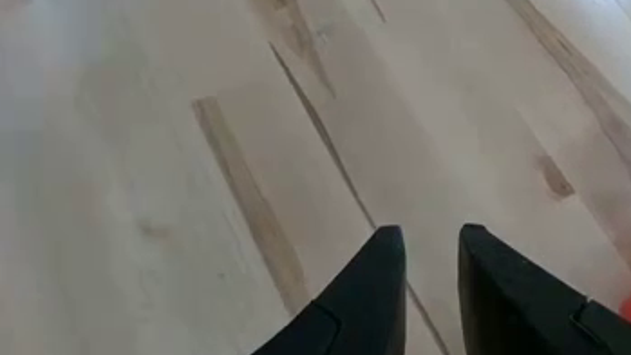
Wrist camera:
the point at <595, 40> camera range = 28 centimeters
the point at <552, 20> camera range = 28 centimeters
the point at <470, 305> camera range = 10 centimeters
